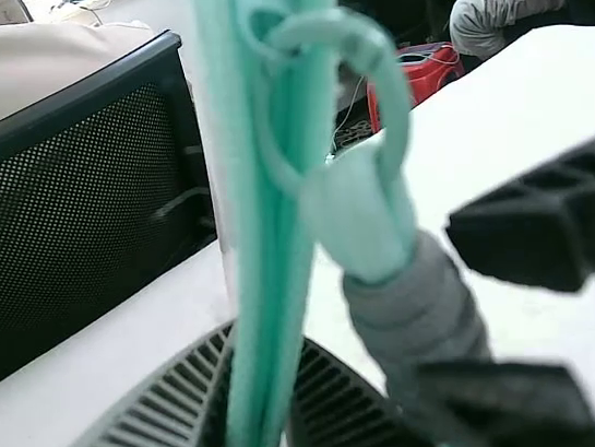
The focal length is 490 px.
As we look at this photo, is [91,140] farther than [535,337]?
Yes

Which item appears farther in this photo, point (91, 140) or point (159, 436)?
point (91, 140)

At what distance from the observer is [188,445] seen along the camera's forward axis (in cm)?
8.4

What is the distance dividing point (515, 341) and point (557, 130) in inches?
9.13

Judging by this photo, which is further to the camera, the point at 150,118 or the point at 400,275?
the point at 150,118

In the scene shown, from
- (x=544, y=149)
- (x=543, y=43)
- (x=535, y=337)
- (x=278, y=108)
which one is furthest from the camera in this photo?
(x=543, y=43)

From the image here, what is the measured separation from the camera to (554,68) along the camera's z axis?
51.8 cm

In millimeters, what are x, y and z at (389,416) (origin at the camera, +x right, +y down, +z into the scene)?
(16, 34, 87)

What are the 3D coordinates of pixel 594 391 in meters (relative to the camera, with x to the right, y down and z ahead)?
(0.130, 0.074, 0.219)

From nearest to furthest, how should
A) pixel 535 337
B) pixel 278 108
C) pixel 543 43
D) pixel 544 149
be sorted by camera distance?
pixel 278 108 < pixel 535 337 < pixel 544 149 < pixel 543 43

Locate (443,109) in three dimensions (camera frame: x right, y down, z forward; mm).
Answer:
(156, -121, 539)

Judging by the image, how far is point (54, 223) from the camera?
425 millimetres

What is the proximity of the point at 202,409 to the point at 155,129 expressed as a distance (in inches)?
15.86

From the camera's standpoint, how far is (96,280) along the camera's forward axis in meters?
0.46

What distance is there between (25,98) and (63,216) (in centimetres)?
10.5

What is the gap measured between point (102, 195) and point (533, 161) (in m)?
0.36

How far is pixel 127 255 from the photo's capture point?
0.47 meters

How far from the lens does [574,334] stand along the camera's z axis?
0.25 m

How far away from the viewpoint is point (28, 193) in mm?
402

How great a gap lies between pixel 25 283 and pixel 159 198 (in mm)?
141

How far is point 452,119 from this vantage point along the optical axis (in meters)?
0.51

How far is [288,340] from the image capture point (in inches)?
3.42
